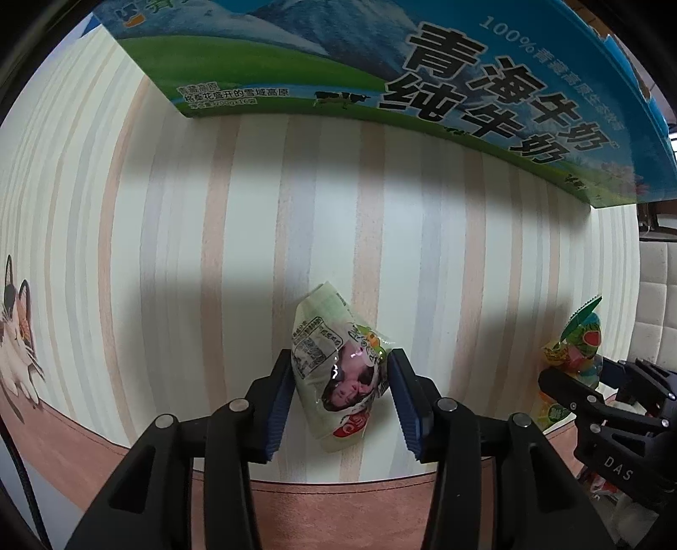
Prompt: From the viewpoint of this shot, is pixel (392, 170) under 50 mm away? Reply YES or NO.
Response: NO.

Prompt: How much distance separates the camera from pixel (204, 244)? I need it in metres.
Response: The camera is 0.117 m from pixel (204, 244).

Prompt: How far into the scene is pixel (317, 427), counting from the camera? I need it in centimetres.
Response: 10.2 cm from the camera.

